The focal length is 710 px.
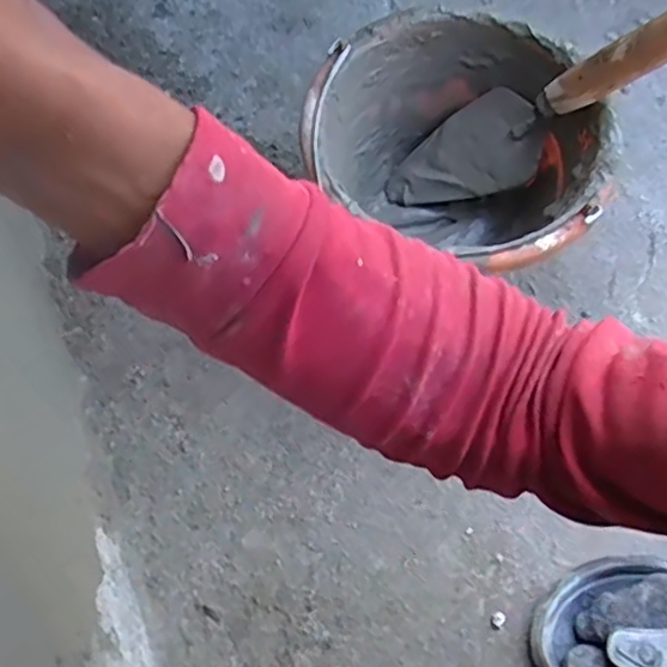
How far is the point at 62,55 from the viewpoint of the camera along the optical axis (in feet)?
0.622

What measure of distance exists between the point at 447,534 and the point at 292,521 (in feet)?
0.422

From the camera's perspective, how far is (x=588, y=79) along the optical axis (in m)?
0.542

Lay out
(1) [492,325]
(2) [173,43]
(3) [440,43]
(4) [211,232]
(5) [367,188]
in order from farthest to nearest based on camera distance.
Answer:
(2) [173,43]
(5) [367,188]
(3) [440,43]
(1) [492,325]
(4) [211,232]

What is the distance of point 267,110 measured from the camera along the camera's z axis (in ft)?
2.512

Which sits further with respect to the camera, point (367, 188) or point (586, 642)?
point (367, 188)

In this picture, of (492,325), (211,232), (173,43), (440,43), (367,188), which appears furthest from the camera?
(173,43)

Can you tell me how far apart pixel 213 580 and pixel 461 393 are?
1.220 ft

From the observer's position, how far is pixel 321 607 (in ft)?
1.903

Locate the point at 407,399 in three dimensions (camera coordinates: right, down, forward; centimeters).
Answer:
(3.0, 2.6, 28.3)

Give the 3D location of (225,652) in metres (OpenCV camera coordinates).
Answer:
(-0.082, 0.243, 0.567)

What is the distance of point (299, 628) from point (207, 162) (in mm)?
454

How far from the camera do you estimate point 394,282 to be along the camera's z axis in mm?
264

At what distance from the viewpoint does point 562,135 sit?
609mm

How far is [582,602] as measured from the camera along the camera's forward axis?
1.824 ft

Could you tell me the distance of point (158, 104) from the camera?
0.687 ft

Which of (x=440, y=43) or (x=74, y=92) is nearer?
(x=74, y=92)

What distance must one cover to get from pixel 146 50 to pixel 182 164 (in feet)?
2.158

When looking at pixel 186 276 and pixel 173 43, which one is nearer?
pixel 186 276

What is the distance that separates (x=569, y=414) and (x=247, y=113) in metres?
0.588

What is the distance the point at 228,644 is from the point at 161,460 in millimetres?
156

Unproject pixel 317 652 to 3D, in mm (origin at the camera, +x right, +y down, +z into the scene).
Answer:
(-11, 245, 568)

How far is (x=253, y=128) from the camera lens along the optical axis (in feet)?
2.492
